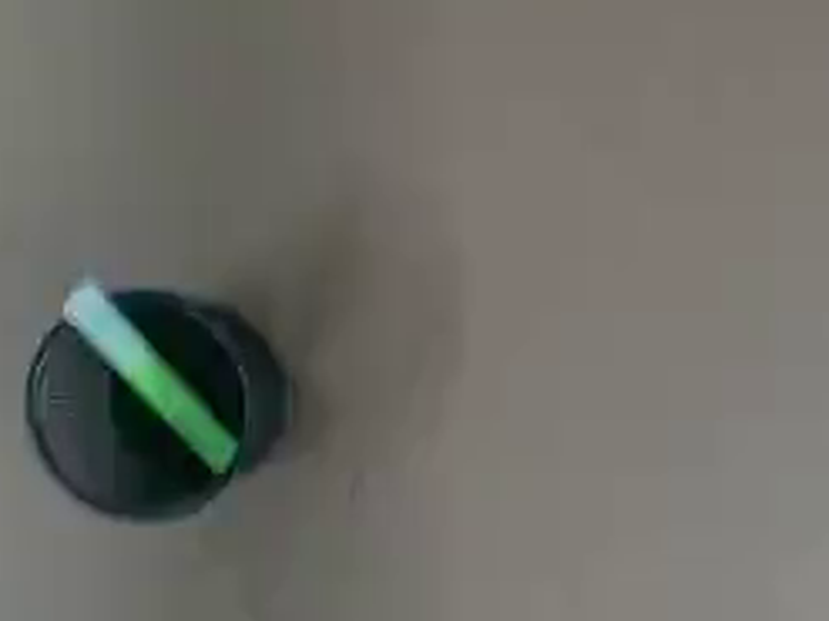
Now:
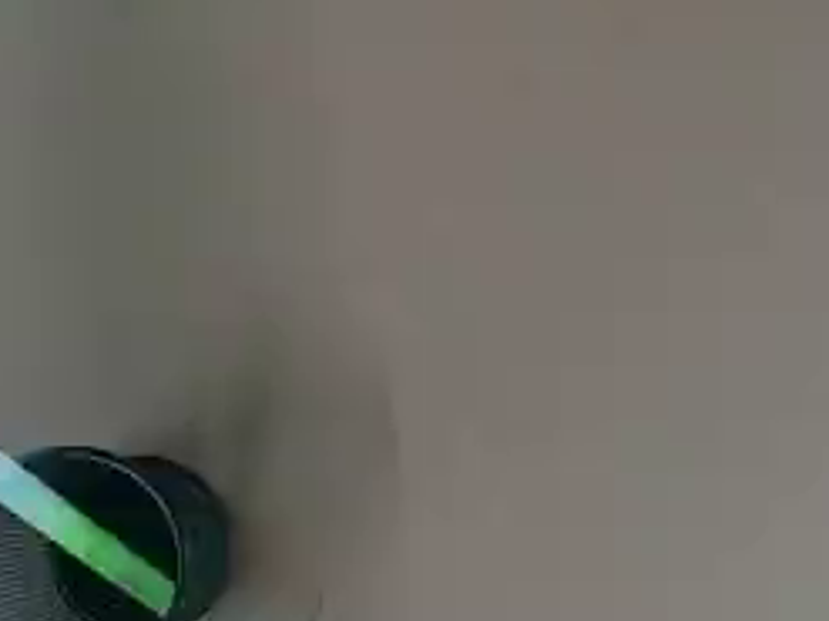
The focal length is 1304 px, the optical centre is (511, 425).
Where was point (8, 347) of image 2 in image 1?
[96, 180]
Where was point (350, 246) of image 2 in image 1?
[444, 133]
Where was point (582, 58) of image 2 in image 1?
out of view
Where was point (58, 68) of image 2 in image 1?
out of view
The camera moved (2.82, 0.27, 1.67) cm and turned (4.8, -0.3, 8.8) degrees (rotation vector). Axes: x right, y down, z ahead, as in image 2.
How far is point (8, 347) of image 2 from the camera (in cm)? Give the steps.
Match in image 1: (96, 180)
Lens distortion: small
With the camera's turn undone = (96, 180) rotated by (-4.8, 0.3, -8.8) degrees = (84, 356)
Disparity in x = 84 - 8 = 76 px
Pixels from centre = 84 - 511 = -427 px
Depth = (focal length * move right - pixels from centre * move ahead) / disparity = (1304 * 2.82 - (-427) * 1.67) / 76 = (3677.28 - (-713.09)) / 76 = 4390.37 / 76 = 57.8 cm
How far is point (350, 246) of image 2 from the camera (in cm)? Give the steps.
Match in image 1: (444, 133)
Lens distortion: small
With the camera's turn undone = (444, 133) rotated by (-4.8, 0.3, -8.8) degrees = (417, 258)
Disparity in x = 417 - 350 = 67 px
Pixels from centre = 417 - 511 = -94 px
Depth = (focal length * move right - pixels from centre * move ahead) / disparity = (1304 * 2.82 - (-94) * 1.67) / 67 = (3677.28 - (-156.98)) / 67 = 3834.26 / 67 = 57.2 cm
